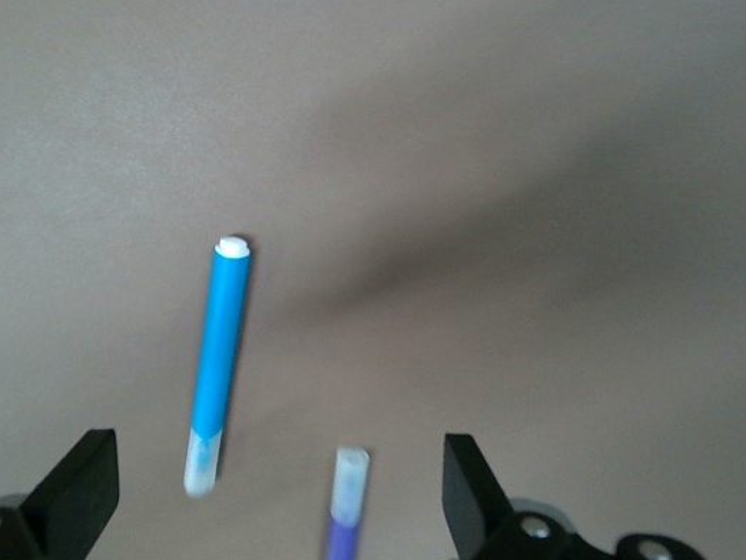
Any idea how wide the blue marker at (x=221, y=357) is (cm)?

About 1.7 centimeters across.

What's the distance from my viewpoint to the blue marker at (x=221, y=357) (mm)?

The camera is 258 millimeters from the blue marker at (x=221, y=357).

